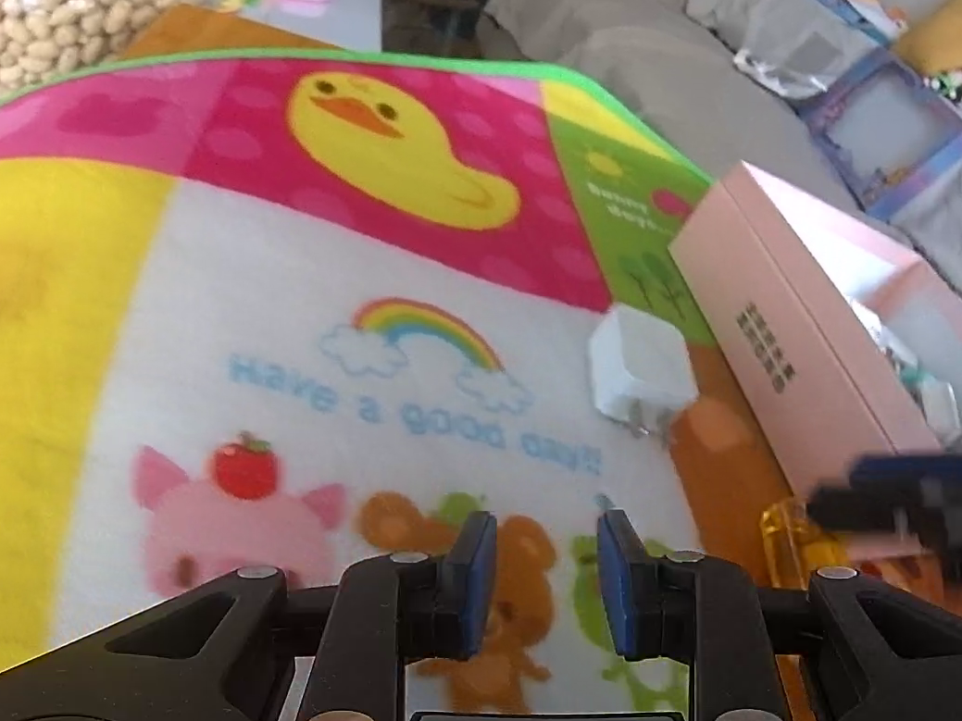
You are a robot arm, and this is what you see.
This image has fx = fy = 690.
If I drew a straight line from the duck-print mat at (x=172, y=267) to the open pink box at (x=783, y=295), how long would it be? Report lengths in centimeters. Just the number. 25.2
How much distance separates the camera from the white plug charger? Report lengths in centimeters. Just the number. 24.9
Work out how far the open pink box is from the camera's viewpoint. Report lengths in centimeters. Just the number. 30.4
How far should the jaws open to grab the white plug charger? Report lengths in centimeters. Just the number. 4.8
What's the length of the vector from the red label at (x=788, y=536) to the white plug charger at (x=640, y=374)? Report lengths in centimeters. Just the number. 8.4
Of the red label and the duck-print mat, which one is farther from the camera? red label
